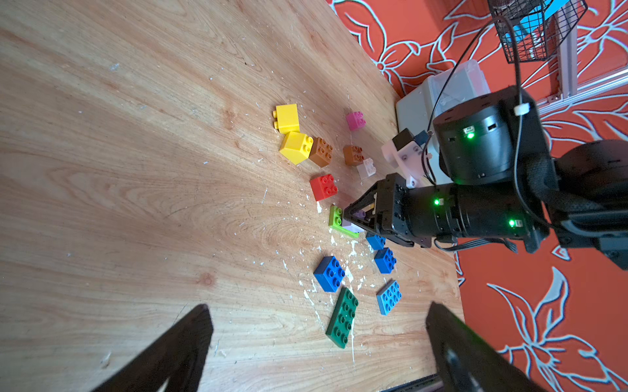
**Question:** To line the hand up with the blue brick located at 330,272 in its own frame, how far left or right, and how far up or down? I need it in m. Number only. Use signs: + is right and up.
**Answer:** [+0.018, -0.144]

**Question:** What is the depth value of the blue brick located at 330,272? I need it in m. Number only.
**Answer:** 0.302

